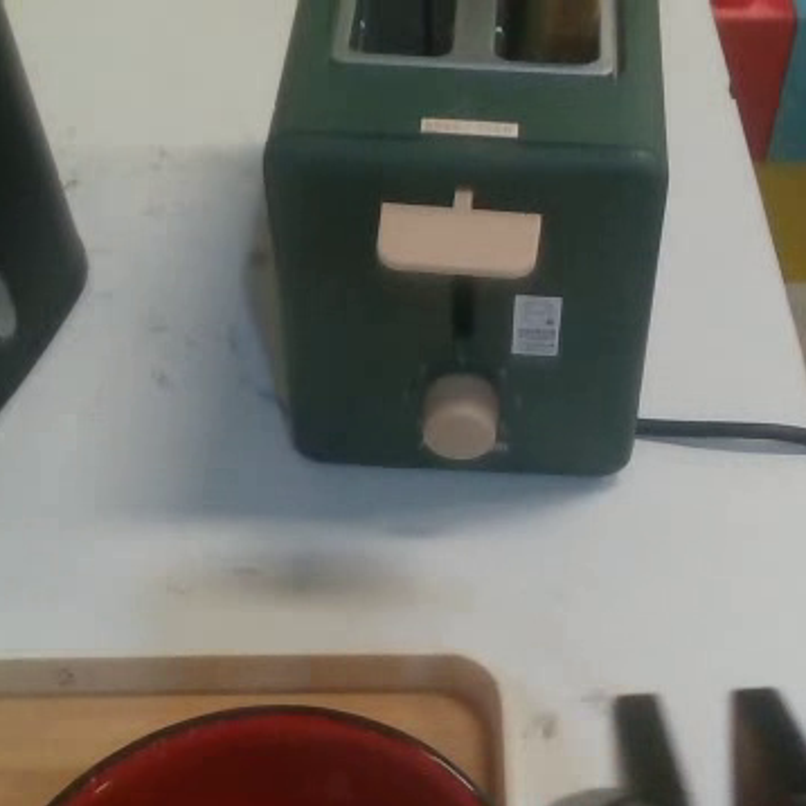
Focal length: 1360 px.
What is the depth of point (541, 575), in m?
0.51
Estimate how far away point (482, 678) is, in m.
0.46
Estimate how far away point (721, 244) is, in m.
0.63
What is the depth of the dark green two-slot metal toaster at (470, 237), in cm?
44.2
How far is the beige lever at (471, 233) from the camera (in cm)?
41.3
